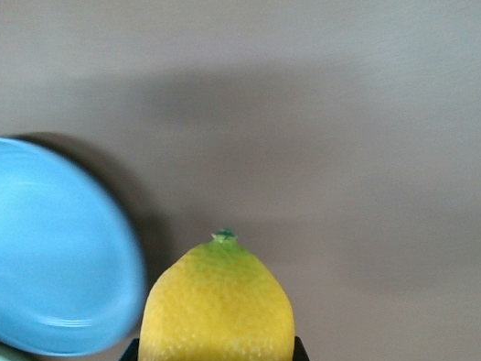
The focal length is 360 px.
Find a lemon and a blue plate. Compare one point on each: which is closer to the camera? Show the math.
Lemon: at (218, 327), depth ~ 11.1 cm
Blue plate: at (46, 265), depth ~ 31.2 cm
Compare the depths: 11.1 < 31.2
Answer: lemon
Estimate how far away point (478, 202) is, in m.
0.232
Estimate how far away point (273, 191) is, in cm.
25.7
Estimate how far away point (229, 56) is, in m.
0.229
